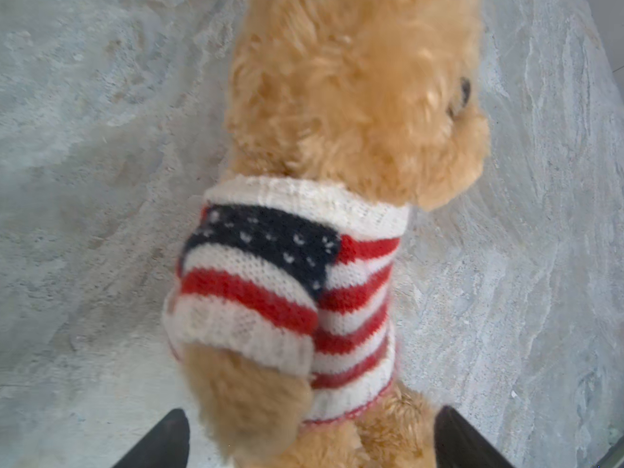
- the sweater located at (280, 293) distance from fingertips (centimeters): 4
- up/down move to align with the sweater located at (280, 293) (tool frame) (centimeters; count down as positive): -3
